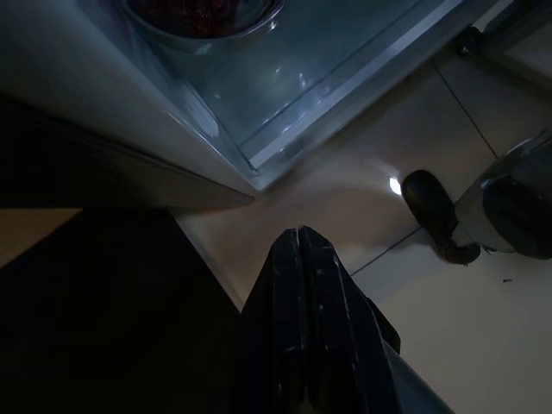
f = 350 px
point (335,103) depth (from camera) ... 37.8 centimetres
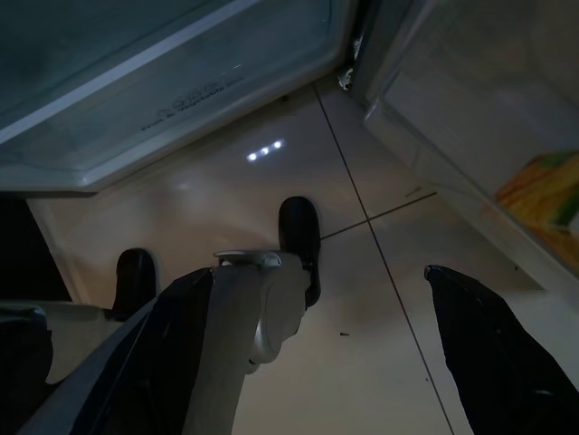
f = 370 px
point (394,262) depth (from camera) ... 63.6 centimetres
